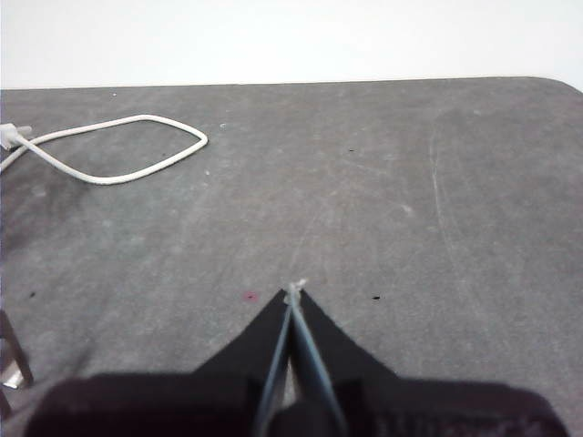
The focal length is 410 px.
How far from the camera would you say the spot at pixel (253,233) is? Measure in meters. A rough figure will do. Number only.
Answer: 0.35
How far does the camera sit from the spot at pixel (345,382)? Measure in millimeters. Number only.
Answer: 68
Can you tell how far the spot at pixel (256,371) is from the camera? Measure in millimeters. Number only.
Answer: 80
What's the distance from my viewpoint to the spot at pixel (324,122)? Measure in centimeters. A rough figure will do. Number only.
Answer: 57
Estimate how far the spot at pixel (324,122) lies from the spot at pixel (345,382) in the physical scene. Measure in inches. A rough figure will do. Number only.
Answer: 21
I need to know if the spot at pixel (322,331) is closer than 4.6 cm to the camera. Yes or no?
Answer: no
